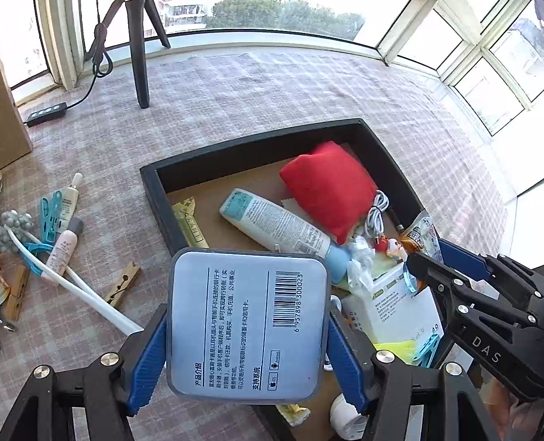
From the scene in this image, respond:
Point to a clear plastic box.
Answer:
[248, 323]

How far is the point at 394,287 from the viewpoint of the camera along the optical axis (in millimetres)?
250

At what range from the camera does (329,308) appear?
10.0 cm

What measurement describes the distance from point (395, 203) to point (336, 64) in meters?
0.39

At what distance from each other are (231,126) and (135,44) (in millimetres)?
171

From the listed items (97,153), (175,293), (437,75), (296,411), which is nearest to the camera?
(175,293)

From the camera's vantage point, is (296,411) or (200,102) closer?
(296,411)

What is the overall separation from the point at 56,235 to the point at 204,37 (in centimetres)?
41.7

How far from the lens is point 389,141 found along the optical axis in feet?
1.44

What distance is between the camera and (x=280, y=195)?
291mm

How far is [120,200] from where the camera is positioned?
0.23 meters

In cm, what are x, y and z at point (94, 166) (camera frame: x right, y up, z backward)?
(-19.7, 6.6, -23.2)

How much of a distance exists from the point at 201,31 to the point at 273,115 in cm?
24.6

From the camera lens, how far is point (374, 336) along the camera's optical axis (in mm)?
220

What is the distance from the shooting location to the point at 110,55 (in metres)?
0.29

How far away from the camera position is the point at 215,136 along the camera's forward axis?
301mm

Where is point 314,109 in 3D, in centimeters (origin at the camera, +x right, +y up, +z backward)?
(7.3, 18.6, -39.3)

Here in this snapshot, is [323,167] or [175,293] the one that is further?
[323,167]

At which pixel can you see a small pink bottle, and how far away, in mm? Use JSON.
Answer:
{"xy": [65, 245], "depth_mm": 175}
